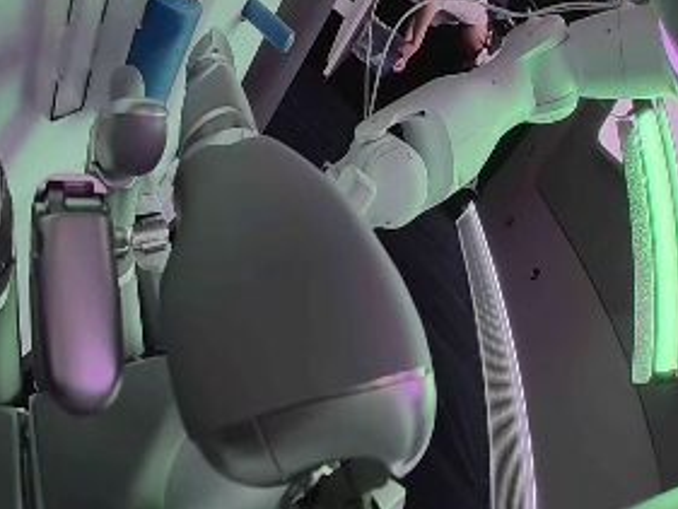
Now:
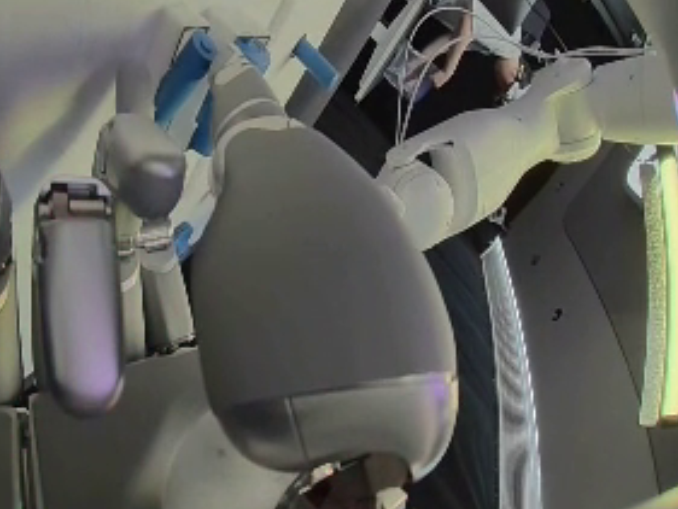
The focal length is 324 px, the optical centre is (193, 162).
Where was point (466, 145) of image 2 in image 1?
[439, 114]
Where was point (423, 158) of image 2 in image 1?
[394, 130]
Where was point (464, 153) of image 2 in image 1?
[437, 122]
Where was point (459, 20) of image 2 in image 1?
out of view
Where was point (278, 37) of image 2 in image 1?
out of view
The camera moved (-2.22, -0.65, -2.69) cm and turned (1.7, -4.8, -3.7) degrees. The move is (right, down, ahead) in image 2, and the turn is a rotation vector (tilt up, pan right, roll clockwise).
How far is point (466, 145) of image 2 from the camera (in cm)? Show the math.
Same point in image 1: (439, 114)
Lens distortion: too large to triangulate
Depth by eye ≈ 31.7 cm
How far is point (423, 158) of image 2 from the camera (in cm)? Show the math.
Same point in image 1: (394, 130)
Lens distortion: too large to triangulate
Depth by eye ≈ 35.8 cm
